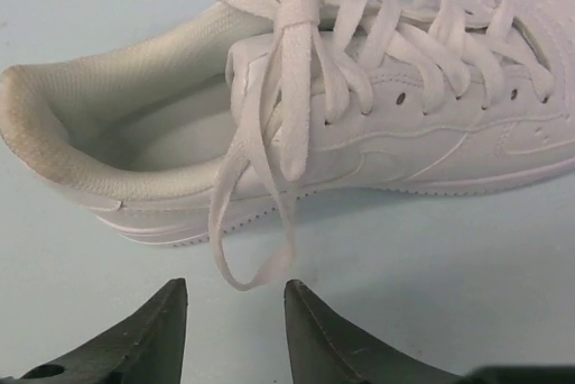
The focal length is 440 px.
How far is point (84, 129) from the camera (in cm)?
18.6
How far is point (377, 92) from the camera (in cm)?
13.9
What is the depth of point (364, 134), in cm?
14.8
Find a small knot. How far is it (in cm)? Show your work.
Position in the image: (302, 8)
Edges: (277, 14), (318, 8)
Size in pixels = sqrt((318 - 277)^2 + (14 - 8)^2) = 41 px
Real size: about 1.2 cm
Distance from the camera = focal length * real size / size in pixels = 440 * 1.2 / 41 = 12.9 cm
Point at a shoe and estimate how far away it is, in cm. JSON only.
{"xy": [298, 90], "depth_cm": 13.0}
